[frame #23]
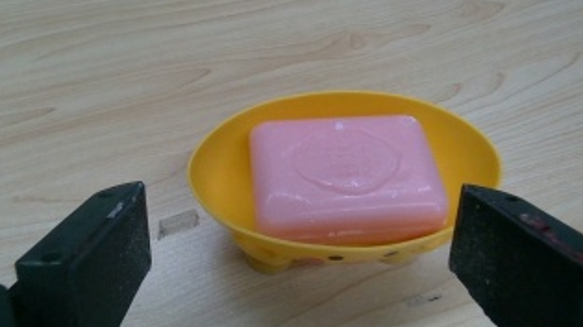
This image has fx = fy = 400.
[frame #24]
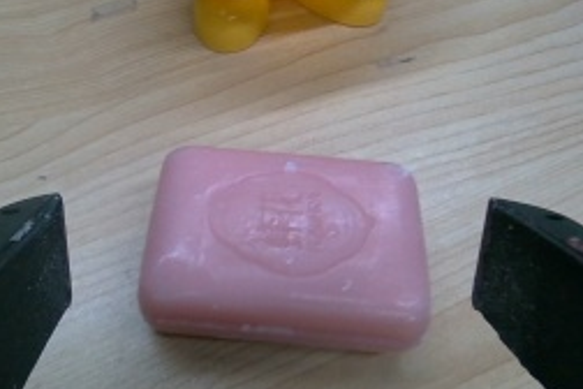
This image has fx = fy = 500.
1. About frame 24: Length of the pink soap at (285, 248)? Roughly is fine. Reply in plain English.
Roughly 3 inches.
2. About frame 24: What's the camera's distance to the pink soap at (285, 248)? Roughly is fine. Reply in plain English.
Around 5 inches.
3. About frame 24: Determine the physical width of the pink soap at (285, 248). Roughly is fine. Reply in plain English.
Something like 2 inches.
